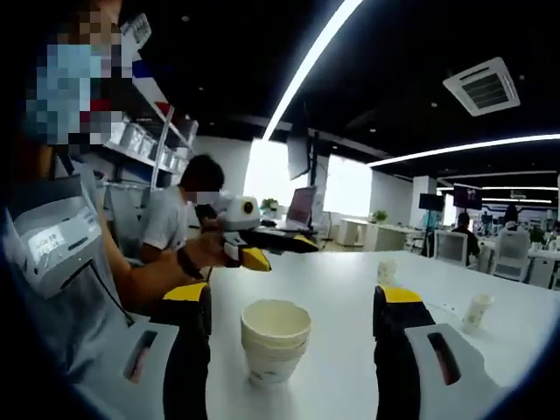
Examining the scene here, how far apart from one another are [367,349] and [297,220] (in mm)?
918

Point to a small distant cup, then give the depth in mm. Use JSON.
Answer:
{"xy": [386, 270], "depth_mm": 530}

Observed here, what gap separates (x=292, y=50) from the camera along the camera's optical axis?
183.7cm

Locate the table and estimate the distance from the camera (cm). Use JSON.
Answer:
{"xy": [332, 290], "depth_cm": 49.6}

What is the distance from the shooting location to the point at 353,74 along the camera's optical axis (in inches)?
84.85

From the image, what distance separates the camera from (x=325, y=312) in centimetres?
36.8

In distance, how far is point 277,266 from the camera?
0.68 metres

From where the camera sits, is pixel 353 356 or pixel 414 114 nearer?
pixel 353 356

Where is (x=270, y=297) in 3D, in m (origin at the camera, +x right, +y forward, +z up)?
(-0.043, 0.418, -0.230)

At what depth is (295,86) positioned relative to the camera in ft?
7.05

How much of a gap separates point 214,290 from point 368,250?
4129mm

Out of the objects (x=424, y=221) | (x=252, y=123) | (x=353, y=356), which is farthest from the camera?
(x=252, y=123)

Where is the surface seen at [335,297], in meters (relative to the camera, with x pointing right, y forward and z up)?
(0.130, 0.450, -0.251)

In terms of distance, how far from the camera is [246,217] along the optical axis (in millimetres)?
331

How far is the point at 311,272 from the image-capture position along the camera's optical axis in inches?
25.23

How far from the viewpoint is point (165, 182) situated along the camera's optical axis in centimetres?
311.4

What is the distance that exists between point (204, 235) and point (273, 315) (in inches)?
9.10

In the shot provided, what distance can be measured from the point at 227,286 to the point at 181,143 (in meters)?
3.12

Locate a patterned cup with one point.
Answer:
[477,311]

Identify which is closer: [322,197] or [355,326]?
[355,326]
